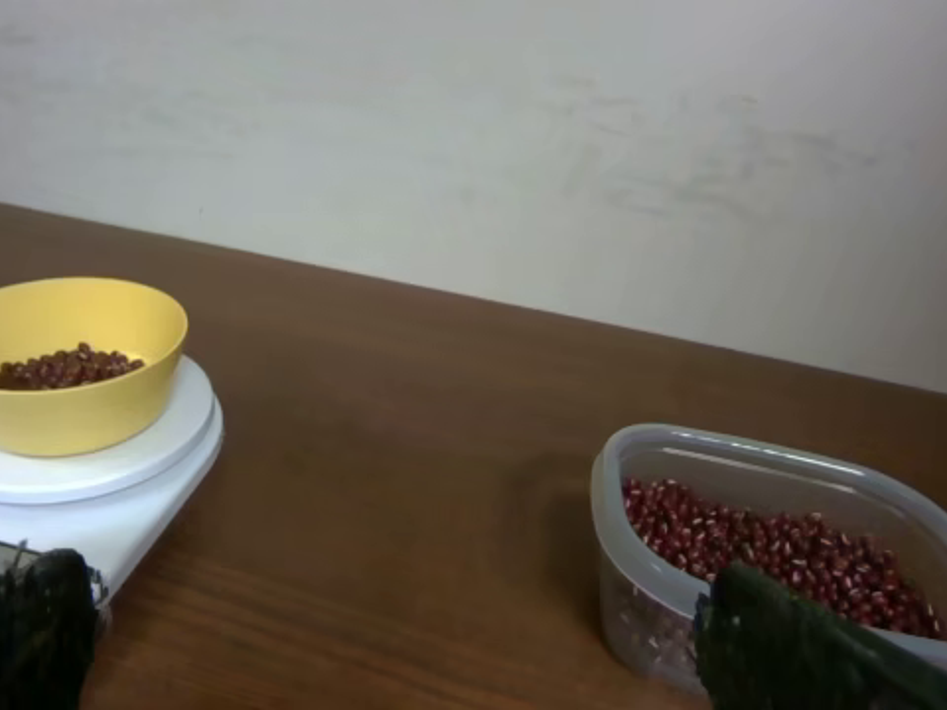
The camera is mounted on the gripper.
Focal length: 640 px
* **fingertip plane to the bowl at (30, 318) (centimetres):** 26.0
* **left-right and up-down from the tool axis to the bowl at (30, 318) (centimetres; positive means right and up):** [-21.2, -5.9]
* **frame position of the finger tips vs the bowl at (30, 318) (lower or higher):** lower
